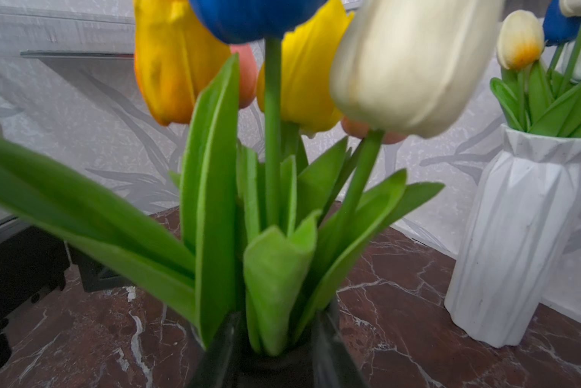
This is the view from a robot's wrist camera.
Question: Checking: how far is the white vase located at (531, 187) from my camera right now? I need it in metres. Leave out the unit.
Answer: 0.245

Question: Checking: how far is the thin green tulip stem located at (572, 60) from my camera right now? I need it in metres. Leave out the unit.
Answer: 0.215

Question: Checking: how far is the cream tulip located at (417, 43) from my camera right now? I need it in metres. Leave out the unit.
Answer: 0.054

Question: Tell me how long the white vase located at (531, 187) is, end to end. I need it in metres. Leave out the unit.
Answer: 0.235

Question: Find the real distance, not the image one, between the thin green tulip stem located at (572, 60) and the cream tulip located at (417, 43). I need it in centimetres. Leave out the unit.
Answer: 28.0

